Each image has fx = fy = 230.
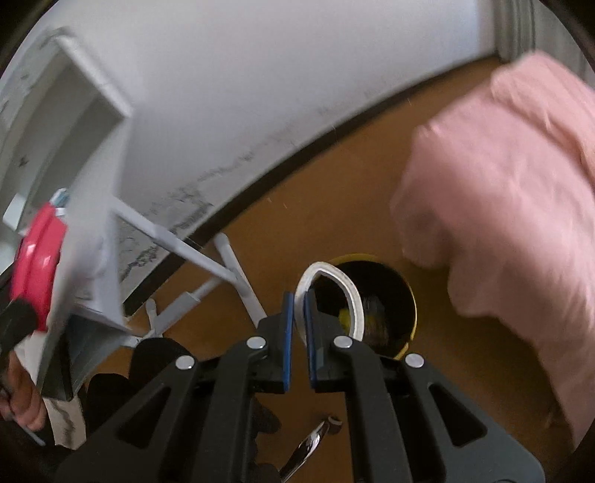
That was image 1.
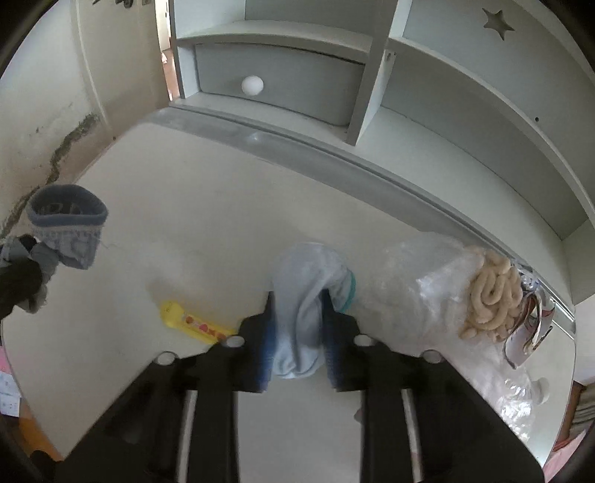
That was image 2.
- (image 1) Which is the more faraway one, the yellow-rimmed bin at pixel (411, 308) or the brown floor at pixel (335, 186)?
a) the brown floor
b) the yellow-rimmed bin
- a)
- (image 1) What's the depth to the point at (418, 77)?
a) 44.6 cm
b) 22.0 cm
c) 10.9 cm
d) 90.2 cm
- d)
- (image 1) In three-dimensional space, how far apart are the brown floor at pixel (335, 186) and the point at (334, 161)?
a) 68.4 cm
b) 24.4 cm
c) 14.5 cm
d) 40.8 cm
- c)
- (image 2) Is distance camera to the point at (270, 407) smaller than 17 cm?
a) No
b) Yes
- b)
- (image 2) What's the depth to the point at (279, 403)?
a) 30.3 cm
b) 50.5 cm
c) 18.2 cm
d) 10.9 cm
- d)
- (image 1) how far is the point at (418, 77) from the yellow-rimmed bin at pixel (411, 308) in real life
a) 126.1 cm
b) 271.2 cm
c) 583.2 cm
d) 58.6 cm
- a)
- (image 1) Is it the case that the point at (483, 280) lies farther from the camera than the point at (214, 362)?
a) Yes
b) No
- a)
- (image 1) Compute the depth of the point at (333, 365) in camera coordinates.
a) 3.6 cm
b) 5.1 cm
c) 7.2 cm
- c)
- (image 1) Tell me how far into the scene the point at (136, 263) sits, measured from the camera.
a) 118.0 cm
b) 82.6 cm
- b)
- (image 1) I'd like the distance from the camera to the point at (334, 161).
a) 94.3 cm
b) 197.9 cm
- a)
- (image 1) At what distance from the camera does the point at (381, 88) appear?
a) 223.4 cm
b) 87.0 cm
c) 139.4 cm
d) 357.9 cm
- b)
